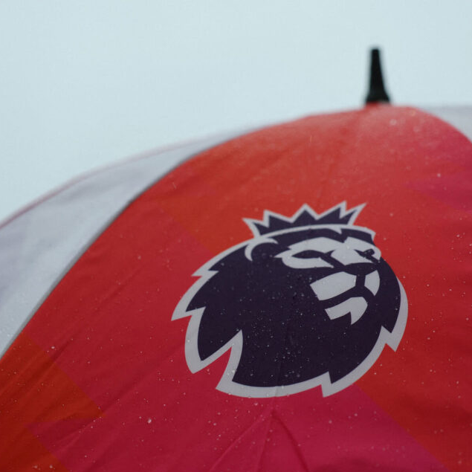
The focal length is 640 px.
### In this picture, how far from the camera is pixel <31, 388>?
Around 36.4 cm.

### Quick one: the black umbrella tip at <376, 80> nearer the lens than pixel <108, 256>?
No.

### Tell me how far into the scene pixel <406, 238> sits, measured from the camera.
Around 38.0 cm.

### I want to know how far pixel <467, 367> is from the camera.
Around 31.9 cm.

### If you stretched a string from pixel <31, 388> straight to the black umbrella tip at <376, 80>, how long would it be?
Around 44.6 cm.

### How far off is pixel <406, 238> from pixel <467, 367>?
Around 9.1 cm.

